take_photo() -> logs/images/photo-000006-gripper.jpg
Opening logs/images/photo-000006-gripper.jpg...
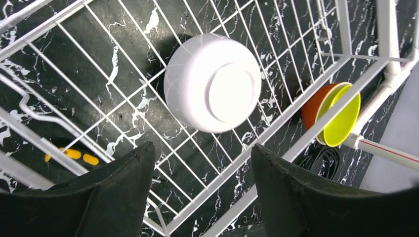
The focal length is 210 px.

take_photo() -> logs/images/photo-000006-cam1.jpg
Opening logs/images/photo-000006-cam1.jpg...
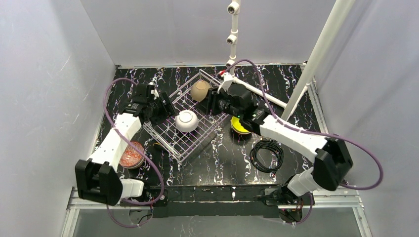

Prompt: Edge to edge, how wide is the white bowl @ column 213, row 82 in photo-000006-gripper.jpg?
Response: It measures about 10.2 cm.

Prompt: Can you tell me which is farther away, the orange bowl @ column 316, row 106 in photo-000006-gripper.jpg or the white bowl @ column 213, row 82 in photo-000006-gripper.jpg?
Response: The farther one is the orange bowl.

